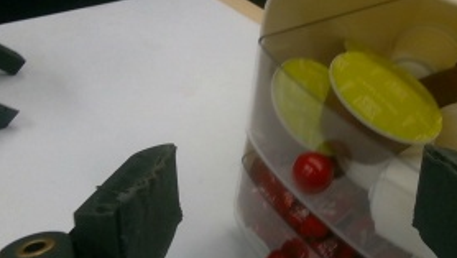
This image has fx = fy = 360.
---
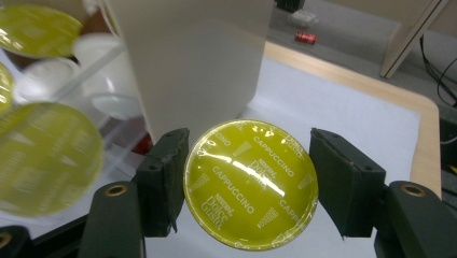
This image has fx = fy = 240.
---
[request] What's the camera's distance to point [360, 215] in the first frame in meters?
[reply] 0.149 meters or so.
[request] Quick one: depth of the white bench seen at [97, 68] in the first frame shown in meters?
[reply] 0.418 meters or so.
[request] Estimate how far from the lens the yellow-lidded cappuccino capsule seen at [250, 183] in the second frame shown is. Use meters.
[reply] It's roughly 0.088 meters from the lens.
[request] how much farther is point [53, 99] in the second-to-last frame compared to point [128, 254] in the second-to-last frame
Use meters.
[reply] It's 0.304 meters deeper.
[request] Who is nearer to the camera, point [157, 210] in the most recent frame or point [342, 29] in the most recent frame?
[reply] That would be point [157, 210] in the most recent frame.
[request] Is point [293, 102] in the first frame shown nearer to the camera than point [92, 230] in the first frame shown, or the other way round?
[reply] Point [92, 230] in the first frame shown is closer.
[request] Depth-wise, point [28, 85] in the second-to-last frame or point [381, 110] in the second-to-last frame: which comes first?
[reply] That's point [381, 110] in the second-to-last frame.
